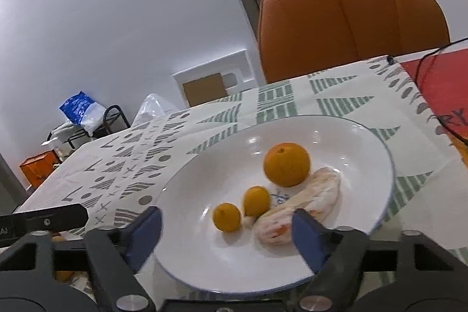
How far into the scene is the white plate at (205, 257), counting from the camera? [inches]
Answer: 9.3 in.
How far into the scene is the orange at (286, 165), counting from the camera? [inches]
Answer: 10.4 in.
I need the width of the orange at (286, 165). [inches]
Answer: 1.6 in.
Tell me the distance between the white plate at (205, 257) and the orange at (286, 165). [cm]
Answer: 10.3 cm.
